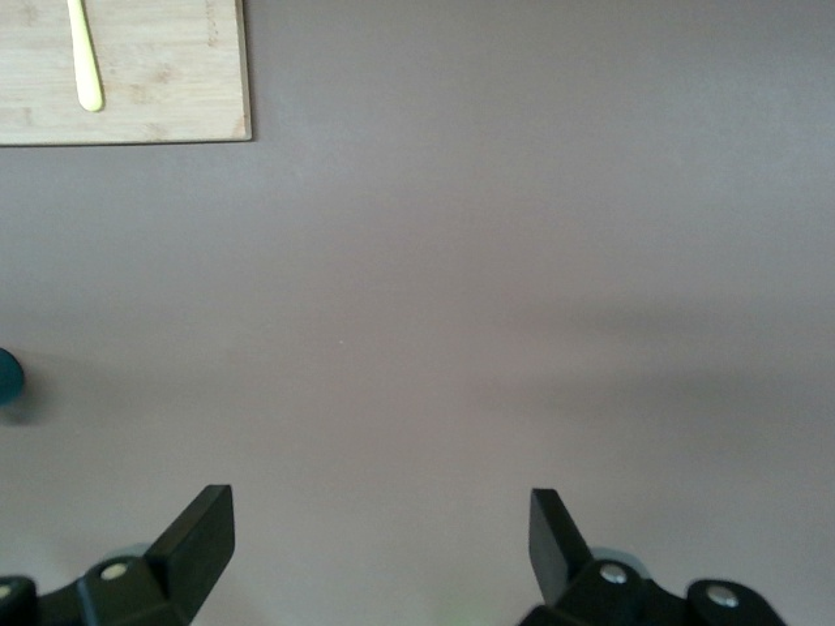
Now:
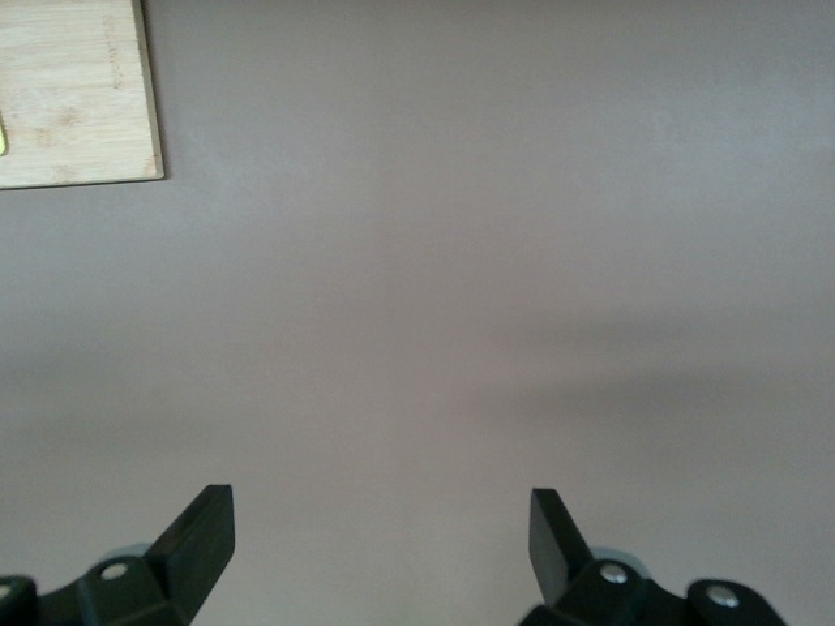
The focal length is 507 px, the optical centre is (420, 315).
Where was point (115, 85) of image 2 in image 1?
[210, 42]
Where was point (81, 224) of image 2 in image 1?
[169, 183]
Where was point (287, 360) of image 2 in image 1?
[362, 330]
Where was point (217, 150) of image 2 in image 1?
[306, 113]
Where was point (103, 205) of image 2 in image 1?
[191, 164]
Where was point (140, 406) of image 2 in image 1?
[215, 365]
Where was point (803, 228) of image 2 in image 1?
out of view
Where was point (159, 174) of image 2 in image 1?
[248, 135]
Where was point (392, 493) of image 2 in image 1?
[456, 469]
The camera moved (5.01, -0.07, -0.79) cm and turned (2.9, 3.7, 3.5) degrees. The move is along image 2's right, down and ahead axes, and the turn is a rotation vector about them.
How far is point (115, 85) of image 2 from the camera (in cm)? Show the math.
Same point in image 1: (210, 42)
Lens distortion: small
Without the rotation = (210, 42) rotated by (-2.9, -3.7, -3.5) degrees = (161, 81)
Shift in x = 161 - 115 = 46 px
Pixels from centre = 161 - 420 = -259 px
Depth = (focal length * move right - pixels from centre * move ahead) / shift = (507 * 5.01 - (-259) * (-0.79)) / 46 = (2540.07 - 204.61) / 46 = 2335.46 / 46 = 50.8 cm
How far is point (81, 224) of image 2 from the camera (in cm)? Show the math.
Same point in image 1: (169, 183)
Lens distortion: small
Without the rotation = (169, 183) rotated by (-2.9, -3.7, -3.5) degrees = (123, 223)
Shift in x = 123 - 81 = 42 px
Pixels from centre = 123 - 420 = -297 px
Depth = (focal length * move right - pixels from centre * move ahead) / shift = (507 * 5.01 - (-297) * (-0.79)) / 42 = (2540.07 - 234.63) / 42 = 2305.44 / 42 = 54.9 cm
